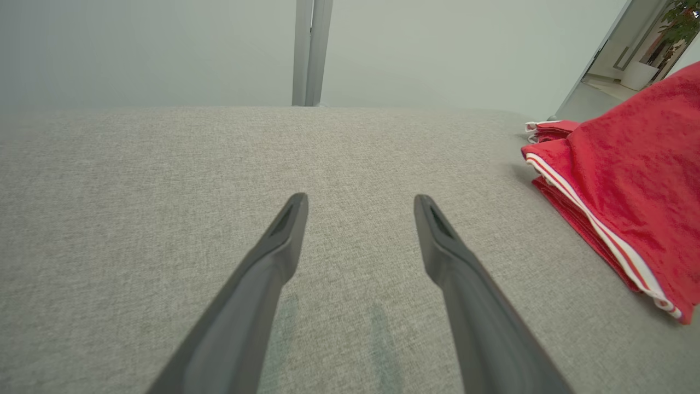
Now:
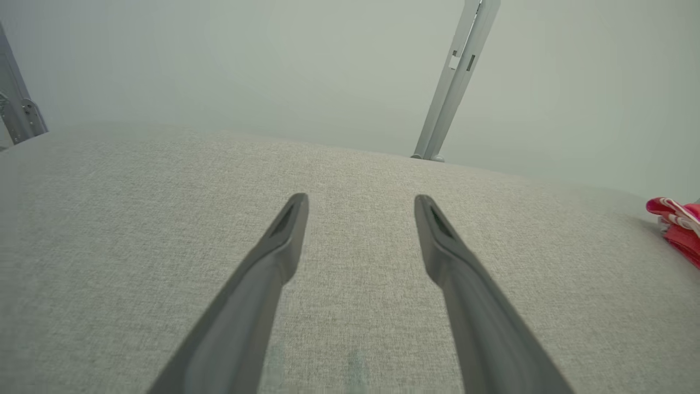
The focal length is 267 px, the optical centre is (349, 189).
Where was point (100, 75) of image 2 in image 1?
out of view
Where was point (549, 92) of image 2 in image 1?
[416, 19]
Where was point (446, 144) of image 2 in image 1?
[324, 91]
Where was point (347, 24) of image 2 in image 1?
out of view
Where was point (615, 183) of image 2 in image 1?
[488, 107]
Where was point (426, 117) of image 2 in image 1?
[293, 61]
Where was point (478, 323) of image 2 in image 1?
on the gripper
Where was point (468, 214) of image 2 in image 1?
[314, 160]
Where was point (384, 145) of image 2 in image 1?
[254, 101]
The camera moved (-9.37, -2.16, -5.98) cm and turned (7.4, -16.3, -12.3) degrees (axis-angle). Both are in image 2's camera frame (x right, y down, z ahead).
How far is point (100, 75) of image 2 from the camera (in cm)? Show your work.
Same point in image 1: out of view, so can't triangulate
Depth ≈ 58.3 cm
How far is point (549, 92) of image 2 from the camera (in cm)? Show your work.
Same point in image 1: (416, 19)
Lens distortion: small
With the camera's turn undone = (416, 19) rotated by (-7.4, 16.3, 12.3) degrees = (532, 72)
Shift in y = 72 - 92 = -20 px
Pixels from centre = 72 - 189 = -117 px
Depth = (focal length · move down - pixels from centre · move ahead) / shift = (267 · (-2.16) - (-117) · (-5.98)) / (-20) = (-576.72 - 699.66) / (-20) = -1276.38 / (-20) = 63.8 cm
